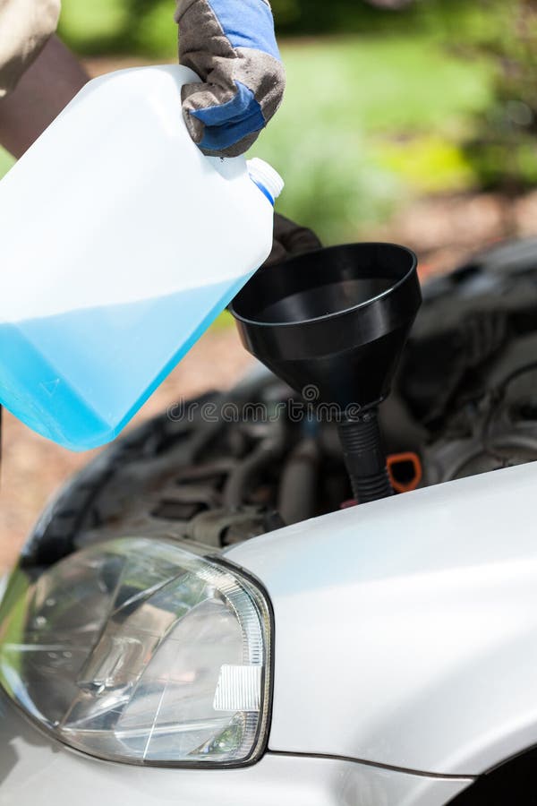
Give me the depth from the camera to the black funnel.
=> about 661 mm
